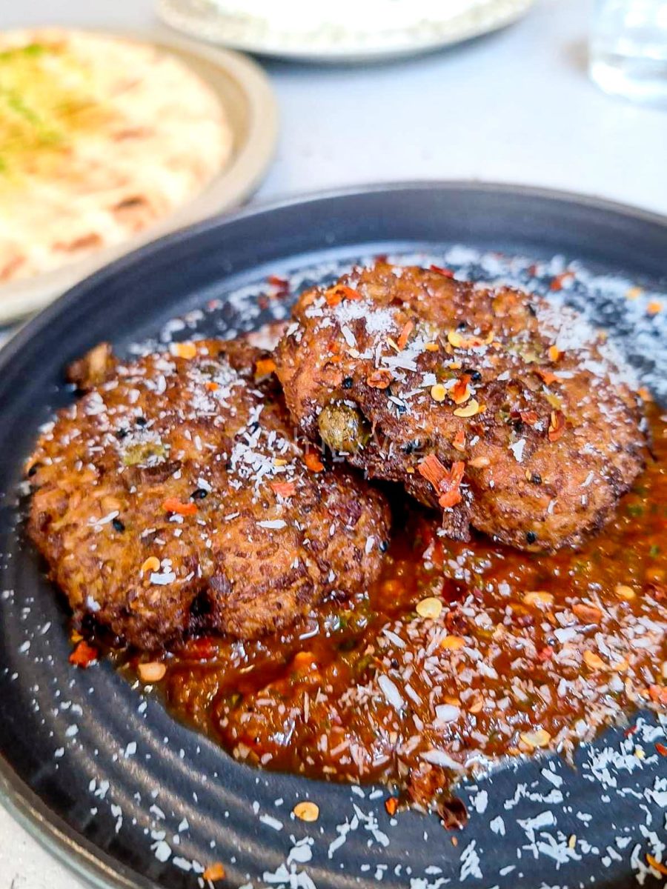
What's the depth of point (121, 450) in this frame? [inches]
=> ~9.7 inches
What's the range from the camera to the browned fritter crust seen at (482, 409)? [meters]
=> ~0.236 meters
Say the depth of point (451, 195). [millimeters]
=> ~307 millimeters
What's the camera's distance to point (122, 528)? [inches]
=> ~9.1 inches
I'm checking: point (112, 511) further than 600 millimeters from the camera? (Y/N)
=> N
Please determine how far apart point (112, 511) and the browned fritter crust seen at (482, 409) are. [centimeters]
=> ~8.6 centimeters
